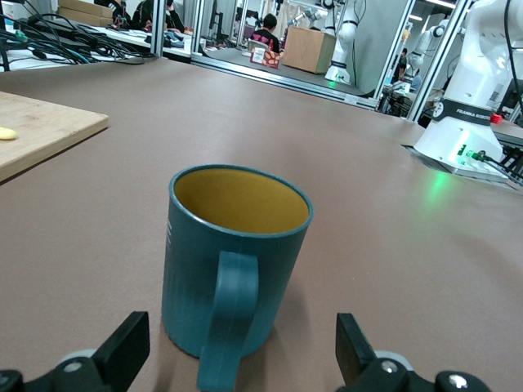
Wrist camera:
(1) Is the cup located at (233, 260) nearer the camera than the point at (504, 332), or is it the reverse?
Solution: the cup located at (233, 260)
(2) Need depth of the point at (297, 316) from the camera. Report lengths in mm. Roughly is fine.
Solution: 231 mm
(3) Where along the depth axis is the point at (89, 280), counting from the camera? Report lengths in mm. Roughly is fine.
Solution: 218 mm
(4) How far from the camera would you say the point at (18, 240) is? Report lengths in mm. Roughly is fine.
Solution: 237 mm
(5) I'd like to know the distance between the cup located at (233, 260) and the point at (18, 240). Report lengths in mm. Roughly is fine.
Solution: 199 mm
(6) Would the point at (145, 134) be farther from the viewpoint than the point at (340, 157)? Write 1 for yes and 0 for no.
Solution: 0
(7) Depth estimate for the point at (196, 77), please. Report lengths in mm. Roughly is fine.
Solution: 1121 mm
